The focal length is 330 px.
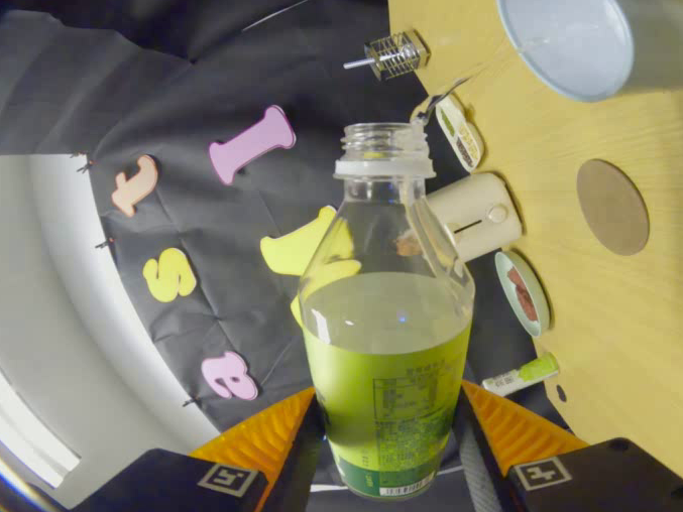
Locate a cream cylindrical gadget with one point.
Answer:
(477, 216)

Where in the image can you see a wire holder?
(395,56)

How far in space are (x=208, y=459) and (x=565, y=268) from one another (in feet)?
1.774

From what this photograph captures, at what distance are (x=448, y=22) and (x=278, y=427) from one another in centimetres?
55.8

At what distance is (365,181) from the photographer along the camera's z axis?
0.327ft

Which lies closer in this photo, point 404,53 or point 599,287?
point 599,287

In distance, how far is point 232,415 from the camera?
1.088 m

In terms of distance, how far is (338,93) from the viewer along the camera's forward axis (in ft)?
2.513

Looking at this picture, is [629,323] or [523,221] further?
[523,221]

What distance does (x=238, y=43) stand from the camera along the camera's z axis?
0.780 m

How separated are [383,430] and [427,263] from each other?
0.072m

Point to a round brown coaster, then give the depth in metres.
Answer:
(613,206), 0.227 metres

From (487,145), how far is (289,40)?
703 millimetres

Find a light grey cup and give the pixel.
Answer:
(608, 26)

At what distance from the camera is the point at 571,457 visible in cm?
5.5

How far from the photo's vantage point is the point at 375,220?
99mm

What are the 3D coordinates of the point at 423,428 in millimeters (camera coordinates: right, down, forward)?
(28, 76, 104)

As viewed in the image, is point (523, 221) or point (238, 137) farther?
point (238, 137)

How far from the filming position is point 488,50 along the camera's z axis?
302 mm

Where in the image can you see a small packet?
[459,134]

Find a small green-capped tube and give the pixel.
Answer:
(524, 375)

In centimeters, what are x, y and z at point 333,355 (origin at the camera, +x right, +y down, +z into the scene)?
(-0.3, 3.6, 9.9)

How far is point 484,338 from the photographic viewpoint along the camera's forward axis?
2.566 feet
